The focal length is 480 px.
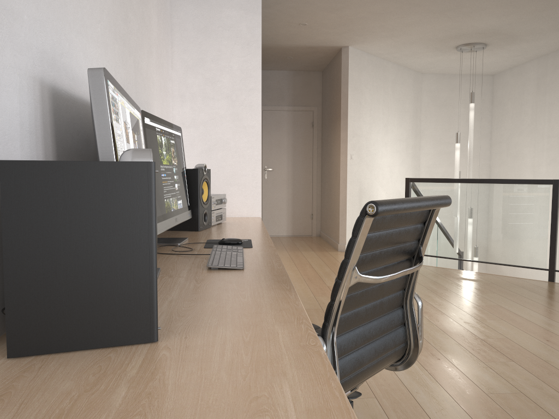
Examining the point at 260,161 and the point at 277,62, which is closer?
the point at 260,161

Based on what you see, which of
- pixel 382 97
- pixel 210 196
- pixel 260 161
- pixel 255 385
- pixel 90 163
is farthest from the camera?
pixel 382 97

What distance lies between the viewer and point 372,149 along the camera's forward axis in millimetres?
6885

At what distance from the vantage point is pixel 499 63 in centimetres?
724

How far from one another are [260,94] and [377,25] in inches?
109

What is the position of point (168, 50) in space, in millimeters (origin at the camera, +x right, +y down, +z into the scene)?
(-709, -1021, 3106)

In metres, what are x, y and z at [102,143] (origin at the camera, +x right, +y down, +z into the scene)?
(-0.38, -0.14, 1.04)

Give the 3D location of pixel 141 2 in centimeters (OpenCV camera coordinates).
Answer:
(-64, -96, 224)

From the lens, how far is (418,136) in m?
8.01

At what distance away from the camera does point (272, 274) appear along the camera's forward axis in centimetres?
147

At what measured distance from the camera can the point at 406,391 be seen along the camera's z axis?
92.3 inches

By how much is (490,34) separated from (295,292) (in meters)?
5.59

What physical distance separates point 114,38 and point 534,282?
4.48 meters

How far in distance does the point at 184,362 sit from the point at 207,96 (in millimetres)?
2701

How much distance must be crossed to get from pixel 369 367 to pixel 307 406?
813 mm

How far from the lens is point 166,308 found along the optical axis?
1.10 metres

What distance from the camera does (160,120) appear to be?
2.03 meters

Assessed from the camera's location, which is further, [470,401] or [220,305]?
[470,401]

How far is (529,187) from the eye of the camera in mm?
4842

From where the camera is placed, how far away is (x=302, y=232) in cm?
804

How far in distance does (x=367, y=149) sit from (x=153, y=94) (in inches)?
183

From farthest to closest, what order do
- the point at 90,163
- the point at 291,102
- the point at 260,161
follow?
the point at 291,102 → the point at 260,161 → the point at 90,163

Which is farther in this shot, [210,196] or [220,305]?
[210,196]
